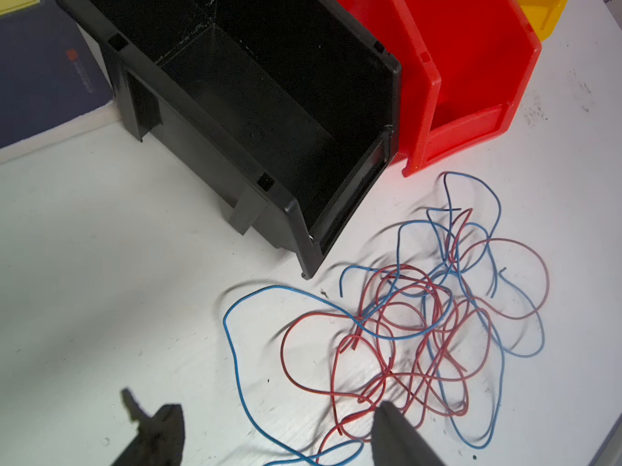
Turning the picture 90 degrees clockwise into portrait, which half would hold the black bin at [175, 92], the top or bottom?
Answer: top
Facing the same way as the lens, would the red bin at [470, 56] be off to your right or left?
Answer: right
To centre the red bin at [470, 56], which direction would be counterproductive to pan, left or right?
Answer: left
